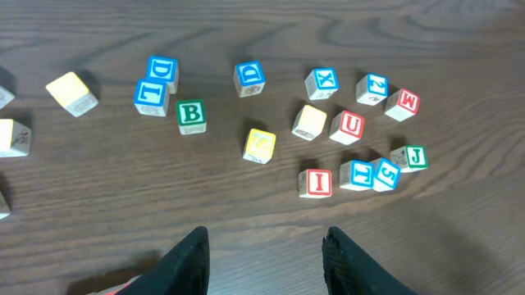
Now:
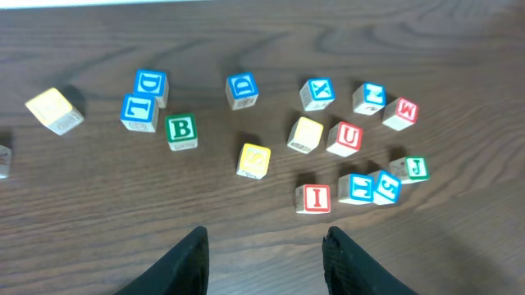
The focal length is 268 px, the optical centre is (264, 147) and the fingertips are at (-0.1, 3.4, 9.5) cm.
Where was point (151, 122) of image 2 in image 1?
[162, 106]
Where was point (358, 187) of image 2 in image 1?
[359, 173]
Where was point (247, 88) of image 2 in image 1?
[254, 76]
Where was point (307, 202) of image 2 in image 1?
[310, 186]
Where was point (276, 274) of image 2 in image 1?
[279, 254]
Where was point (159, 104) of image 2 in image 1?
[170, 89]
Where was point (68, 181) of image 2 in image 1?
[84, 160]
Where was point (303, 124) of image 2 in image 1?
[307, 112]
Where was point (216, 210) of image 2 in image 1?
[222, 191]
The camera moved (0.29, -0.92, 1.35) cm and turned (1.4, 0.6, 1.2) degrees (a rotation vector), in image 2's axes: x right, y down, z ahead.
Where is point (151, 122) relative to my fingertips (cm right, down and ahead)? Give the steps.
Same point in image 1: (162, 106)
Lens distortion: small
Without the rotation = (162, 106) rotated by (-1.4, -0.6, -1.2) degrees = (158, 115)
Shift in x = 158 - 151 = 7 px, too small to triangulate
Estimated depth ≈ 27.4 cm
Right of the camera ≈ -11.7 cm
Down from the camera ≈ -2.6 cm
Offset = (right, down, depth) - fingertips = (-11.7, -2.6, 27.4) - (-0.1, 3.4, 9.5) = (-11.6, -6.0, 17.9) cm
Would the fingertips close on that exact spot? no
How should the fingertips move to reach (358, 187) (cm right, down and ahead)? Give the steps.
Same point in image 1: (359, 173)
Lens distortion: small
Without the rotation = (359, 173) rotated by (-1.4, -0.6, -1.2) degrees = (357, 178)
Shift in y = 178 - 187 = -9 px, too small to triangulate
Estimated depth ≈ 30.2 cm
Right of the camera = (x - centre x) * depth / focal length = (358 - 264) * 30.2 / 268 = 10.6 cm
Down from the camera = (y - centre y) * depth / focal length = (187 - 147) * 30.2 / 268 = 4.5 cm
Offset = (right, down, depth) - fingertips = (10.6, 4.5, 30.2) - (-0.1, 3.4, 9.5) = (10.7, 1.1, 20.7) cm
Would the fingertips close on that exact spot? no
